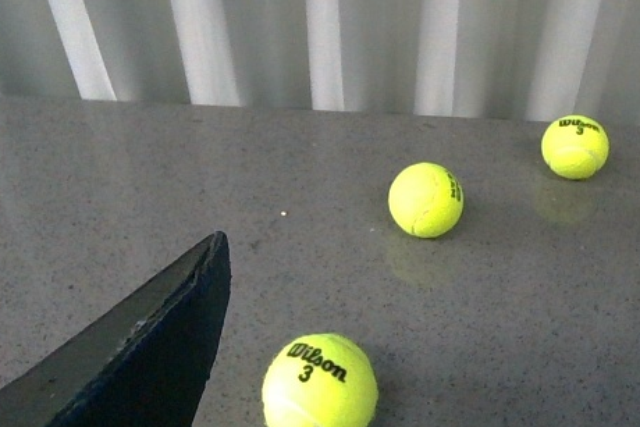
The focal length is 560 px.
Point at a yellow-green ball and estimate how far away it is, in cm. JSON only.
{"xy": [425, 198], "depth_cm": 48.1}
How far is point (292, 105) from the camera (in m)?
0.740
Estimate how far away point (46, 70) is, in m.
0.719
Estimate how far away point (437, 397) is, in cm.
37.4
